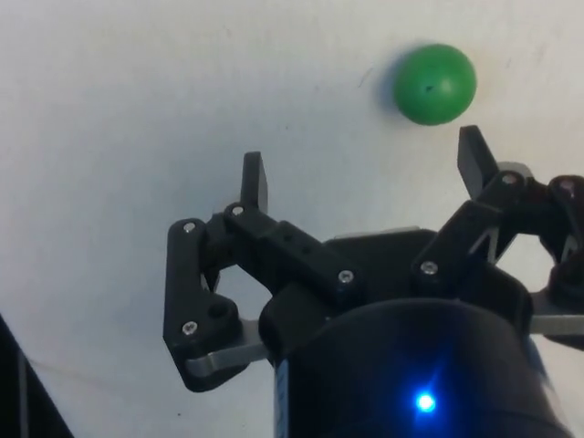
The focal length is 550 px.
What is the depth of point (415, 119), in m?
0.311
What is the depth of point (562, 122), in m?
0.343
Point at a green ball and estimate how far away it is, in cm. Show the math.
Pixel: (435, 84)
Opposite edges: (391, 84), (476, 84)
Span in the image = 476 - 391 = 85 px
Real span: about 4.4 cm
Distance from the camera = focal length * real span / span in the image = 550 * 4.4 / 85 = 28.5 cm
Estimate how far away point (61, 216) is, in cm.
40.3
